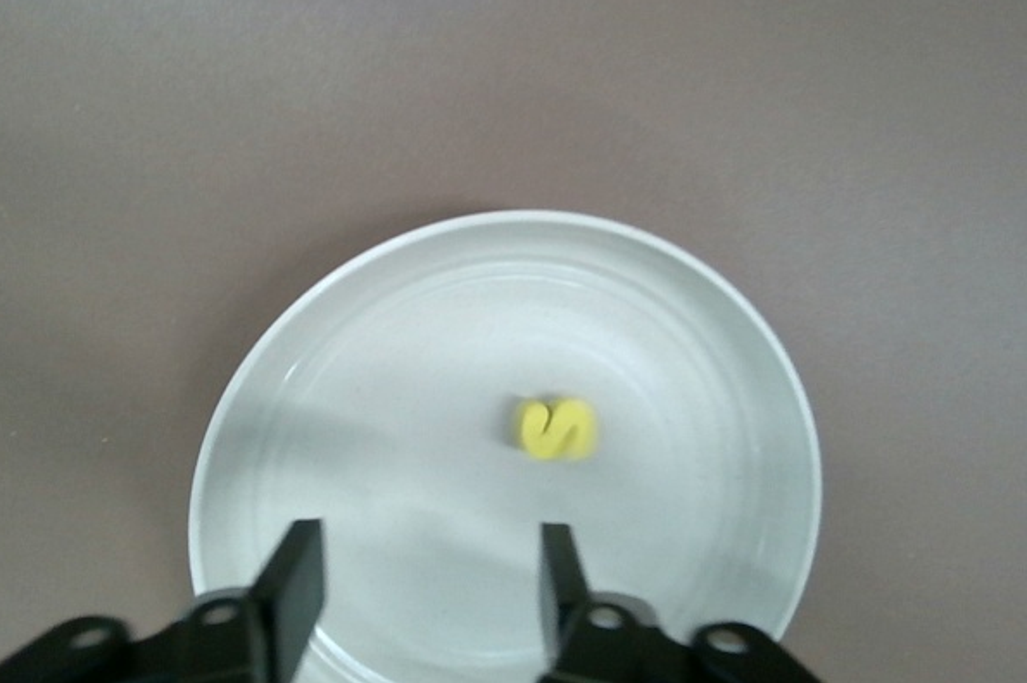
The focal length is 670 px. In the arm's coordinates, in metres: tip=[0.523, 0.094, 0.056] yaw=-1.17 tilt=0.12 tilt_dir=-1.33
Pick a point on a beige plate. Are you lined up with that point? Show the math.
Beige plate: at (667, 332)
Where the gripper would land: (424, 476)
Error right in the picture ≈ 0.078 m
Error up in the picture ≈ 0.046 m
Picture right, in the arm's axes = (cos(yaw), sin(yaw)) = (cos(-1.17), sin(-1.17)) = (0.390, -0.921)
Picture up, in the arm's axes = (-sin(yaw), cos(yaw)) = (0.921, 0.390)
Move = error right × picture right + error up × picture up = 0.078 × (0.390, -0.921) + 0.046 × (0.921, 0.390) = (0.073, -0.054) m
Goal = tip + move = (0.523, 0.094) + (0.073, -0.054) = (0.596, 0.040) m
Length of the move = √(0.073² + (-0.054)²) = 0.091 m
Lined up (within 0.02 m)? 0.091 ≥ 0.02, so no
